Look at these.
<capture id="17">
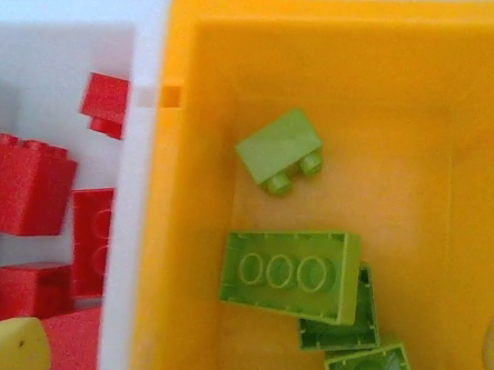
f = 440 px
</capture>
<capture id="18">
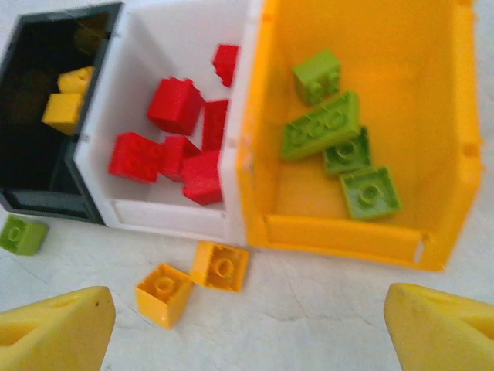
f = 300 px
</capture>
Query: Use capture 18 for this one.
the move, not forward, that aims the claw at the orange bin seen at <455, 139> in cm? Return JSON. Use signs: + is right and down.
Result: {"right_cm": 10.4, "down_cm": -2.7}
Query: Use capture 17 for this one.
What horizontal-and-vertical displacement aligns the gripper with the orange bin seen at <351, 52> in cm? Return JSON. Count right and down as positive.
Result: {"right_cm": 3.0, "down_cm": -4.5}
